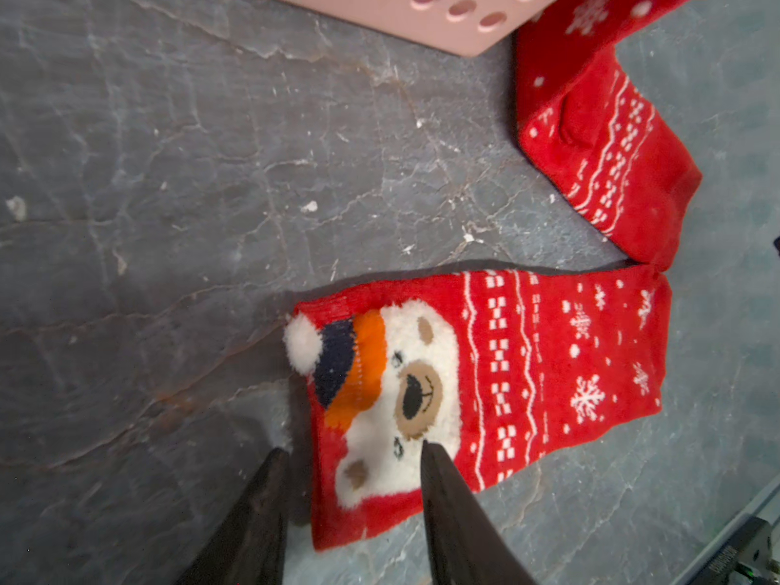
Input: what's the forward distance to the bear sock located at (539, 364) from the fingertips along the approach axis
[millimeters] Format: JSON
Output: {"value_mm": 54}
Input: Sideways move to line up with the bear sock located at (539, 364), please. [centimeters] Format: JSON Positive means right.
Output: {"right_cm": 8.4}
